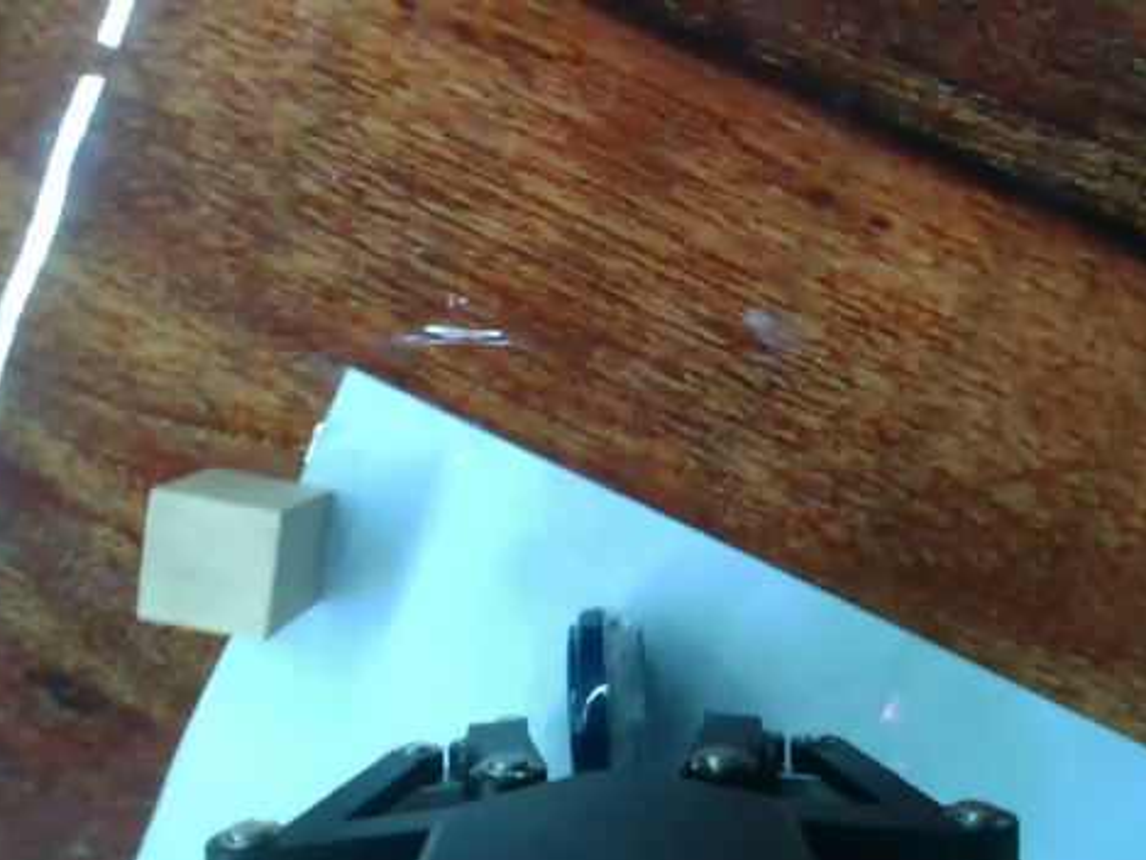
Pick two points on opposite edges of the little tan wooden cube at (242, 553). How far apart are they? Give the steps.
Real size ≈ 3.9 cm
Edge pixels: (146, 541), (320, 563)
Size in the image = √((320 - 146)² + (563 - 541)²) = 175 px
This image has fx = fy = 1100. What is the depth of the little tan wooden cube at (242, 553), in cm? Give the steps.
Distance from the camera = focal length · real size / size in the image = 1100 · 3.9 / 175 = 24.5 cm
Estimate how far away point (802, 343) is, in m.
0.255
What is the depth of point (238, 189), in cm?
26.6
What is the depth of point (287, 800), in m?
0.281
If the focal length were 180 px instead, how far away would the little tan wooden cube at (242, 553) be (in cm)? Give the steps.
Distance from the camera = focal length · real size / size in the image = 180 · 3.9 / 175 = 4.0 cm
